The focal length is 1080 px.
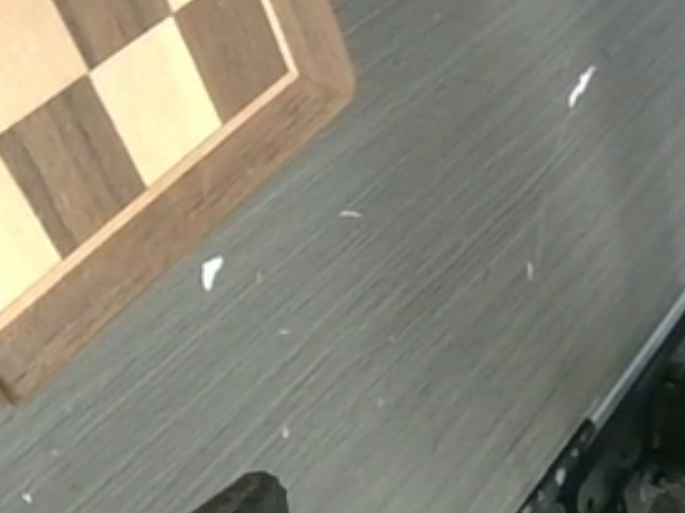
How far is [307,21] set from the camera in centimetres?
31.2

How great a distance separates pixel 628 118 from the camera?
0.532m

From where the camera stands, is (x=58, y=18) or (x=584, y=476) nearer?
(x=58, y=18)

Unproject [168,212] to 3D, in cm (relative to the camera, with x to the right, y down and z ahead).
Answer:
(-4.2, -1.0, 27.7)

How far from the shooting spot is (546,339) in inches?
19.07

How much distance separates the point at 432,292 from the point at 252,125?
0.137 metres

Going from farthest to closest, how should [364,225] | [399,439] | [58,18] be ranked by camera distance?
[399,439], [364,225], [58,18]

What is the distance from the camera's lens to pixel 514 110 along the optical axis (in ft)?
1.464

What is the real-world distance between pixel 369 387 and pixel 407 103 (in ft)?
0.335

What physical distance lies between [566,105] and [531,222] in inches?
2.26

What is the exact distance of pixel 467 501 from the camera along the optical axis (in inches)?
17.43

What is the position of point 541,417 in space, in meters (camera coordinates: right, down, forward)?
(0.093, 0.074, 0.488)

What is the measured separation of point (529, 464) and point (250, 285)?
201mm

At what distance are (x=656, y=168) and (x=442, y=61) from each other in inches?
7.99

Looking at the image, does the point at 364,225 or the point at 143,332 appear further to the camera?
the point at 364,225

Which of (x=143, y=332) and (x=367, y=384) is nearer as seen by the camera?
(x=143, y=332)

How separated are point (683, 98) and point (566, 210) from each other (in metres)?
0.141

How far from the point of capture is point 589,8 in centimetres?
48.9

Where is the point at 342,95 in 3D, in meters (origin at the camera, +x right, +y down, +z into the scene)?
(0.001, -0.046, 0.325)

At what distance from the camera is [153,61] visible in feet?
0.888

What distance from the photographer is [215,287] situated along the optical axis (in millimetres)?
327

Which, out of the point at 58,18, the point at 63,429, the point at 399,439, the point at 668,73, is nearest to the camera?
the point at 58,18

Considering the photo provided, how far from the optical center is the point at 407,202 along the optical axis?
1.296 ft
